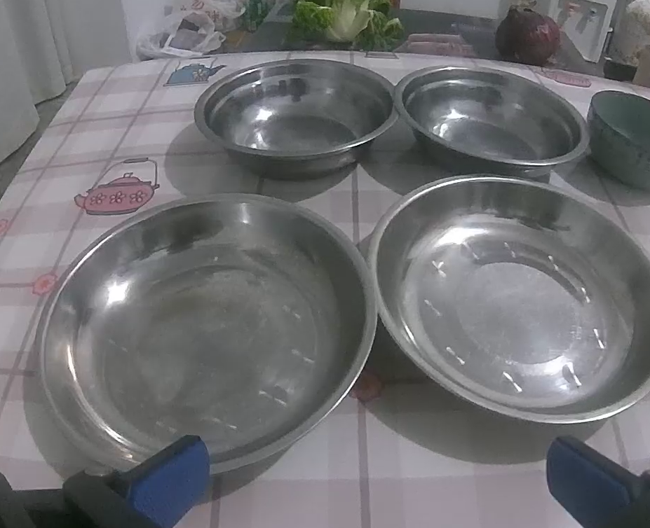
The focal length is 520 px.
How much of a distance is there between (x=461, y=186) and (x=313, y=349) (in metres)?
0.159

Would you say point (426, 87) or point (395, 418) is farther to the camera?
point (426, 87)

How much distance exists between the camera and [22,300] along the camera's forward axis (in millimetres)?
336

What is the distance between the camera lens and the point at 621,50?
72.31 inches

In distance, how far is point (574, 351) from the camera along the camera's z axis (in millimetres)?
296

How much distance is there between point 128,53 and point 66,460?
1744 millimetres

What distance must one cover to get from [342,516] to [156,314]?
0.560 feet

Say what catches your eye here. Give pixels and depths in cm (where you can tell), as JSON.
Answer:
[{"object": "cabbage", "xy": [344, 8], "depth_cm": 70.3}, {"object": "dark green ceramic bowl", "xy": [642, 139]}, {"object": "red onion", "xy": [526, 37], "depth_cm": 67.3}]

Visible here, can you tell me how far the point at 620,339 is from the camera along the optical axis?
0.296 meters

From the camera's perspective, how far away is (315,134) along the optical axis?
1.492 ft

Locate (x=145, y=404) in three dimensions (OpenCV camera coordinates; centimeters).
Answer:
(-10.2, 7.6, 27.3)

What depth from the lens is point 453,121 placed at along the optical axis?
18.29 inches

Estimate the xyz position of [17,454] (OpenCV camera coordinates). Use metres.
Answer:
(-0.183, 0.104, 0.252)

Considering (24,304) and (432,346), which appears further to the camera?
(24,304)

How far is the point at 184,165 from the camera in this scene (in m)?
0.439

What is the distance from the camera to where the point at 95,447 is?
23.2 centimetres

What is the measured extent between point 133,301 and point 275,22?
0.658 meters

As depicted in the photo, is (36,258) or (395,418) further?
(36,258)
